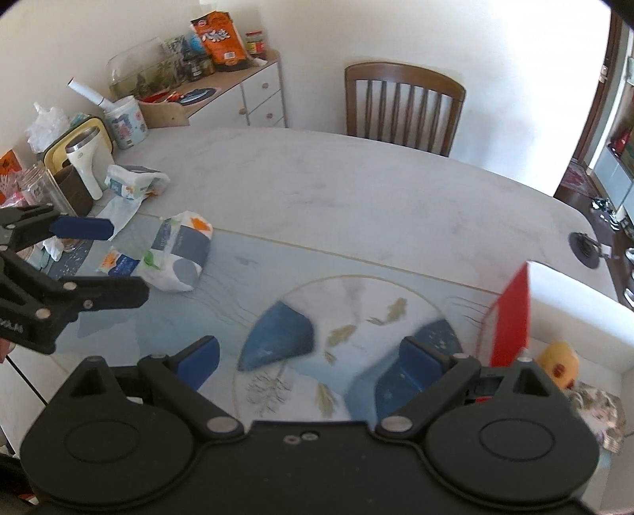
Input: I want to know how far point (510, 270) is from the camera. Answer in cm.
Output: 34.8
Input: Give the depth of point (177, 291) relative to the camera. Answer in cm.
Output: 34.7
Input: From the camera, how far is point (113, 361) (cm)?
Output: 30.0
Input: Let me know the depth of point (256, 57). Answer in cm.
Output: 92.5
